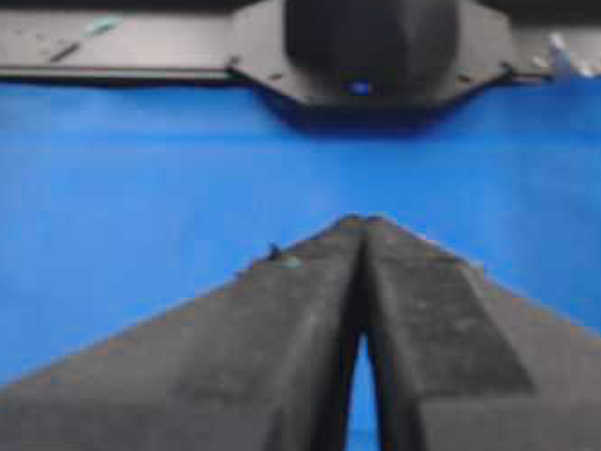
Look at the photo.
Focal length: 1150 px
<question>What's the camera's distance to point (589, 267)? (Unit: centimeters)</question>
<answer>About 63 centimeters.</answer>
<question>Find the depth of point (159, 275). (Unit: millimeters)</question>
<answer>About 632 millimeters.</answer>
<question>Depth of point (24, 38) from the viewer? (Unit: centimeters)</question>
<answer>About 88 centimeters.</answer>
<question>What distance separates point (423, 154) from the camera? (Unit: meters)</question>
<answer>About 0.73 meters.</answer>
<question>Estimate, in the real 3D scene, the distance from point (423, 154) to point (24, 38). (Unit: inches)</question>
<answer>About 13 inches.</answer>
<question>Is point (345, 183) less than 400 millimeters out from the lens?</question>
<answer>No.</answer>
